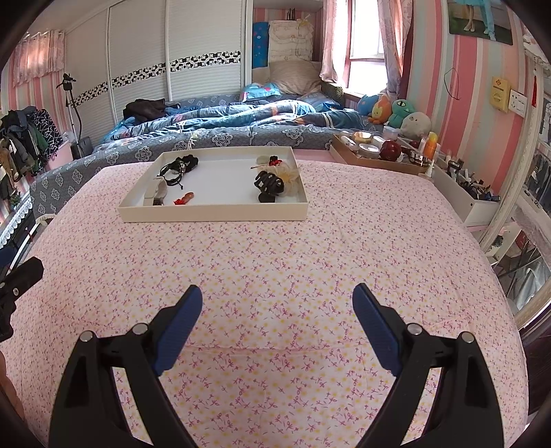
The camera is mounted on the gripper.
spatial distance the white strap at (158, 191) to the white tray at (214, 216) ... 5.4in
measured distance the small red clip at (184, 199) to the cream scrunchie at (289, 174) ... 7.7in
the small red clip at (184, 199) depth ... 13.8in
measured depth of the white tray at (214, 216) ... 12.5in
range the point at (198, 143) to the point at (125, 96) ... 100.6in
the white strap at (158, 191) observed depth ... 13.7in
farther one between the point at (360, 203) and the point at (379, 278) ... the point at (360, 203)
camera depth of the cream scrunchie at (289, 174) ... 15.0in
